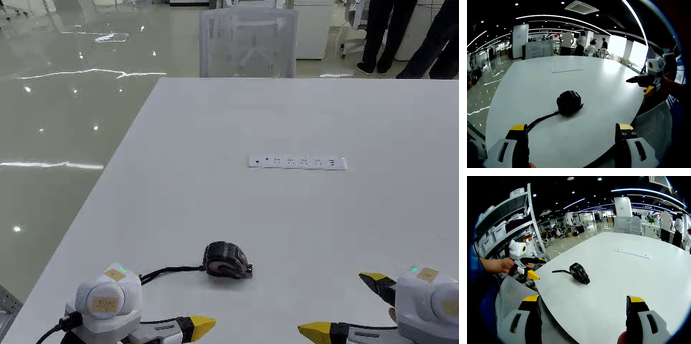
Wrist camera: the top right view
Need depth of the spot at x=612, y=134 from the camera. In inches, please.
Estimated at 8.2in.
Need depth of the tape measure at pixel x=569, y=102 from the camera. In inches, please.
Estimated at 9.4in.
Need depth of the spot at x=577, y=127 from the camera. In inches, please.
Estimated at 9.0in.
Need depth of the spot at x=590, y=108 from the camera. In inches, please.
Estimated at 11.9in.
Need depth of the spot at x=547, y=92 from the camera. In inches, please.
Estimated at 13.8in.
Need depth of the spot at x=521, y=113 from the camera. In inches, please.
Estimated at 8.8in.
